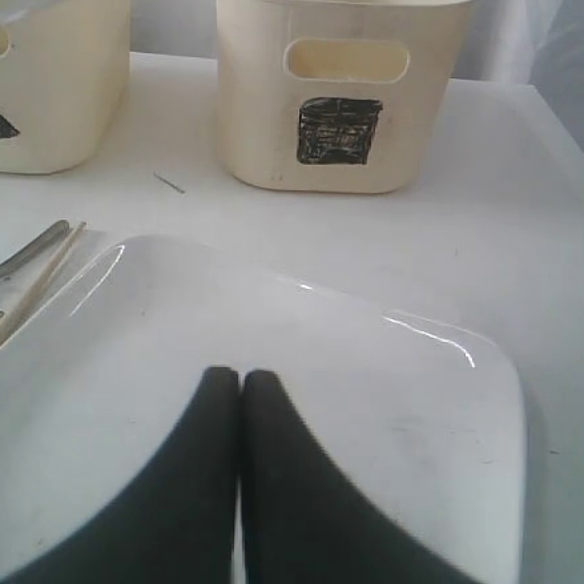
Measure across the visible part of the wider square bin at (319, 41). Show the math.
Real span ≈ 16.2 cm
Edge pixels: (220, 69), (452, 69)
Span in the image = 452 − 220 = 232 px
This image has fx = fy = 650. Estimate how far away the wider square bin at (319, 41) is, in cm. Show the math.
Distance = focal length × real span ÷ span in the image = 650 × 16.2 ÷ 232 = 45.4 cm
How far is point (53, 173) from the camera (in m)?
0.518
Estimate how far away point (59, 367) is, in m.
0.345
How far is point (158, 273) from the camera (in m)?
0.409
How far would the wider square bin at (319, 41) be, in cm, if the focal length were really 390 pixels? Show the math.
Distance = focal length × real span ÷ span in the image = 390 × 16.2 ÷ 232 = 27.2 cm
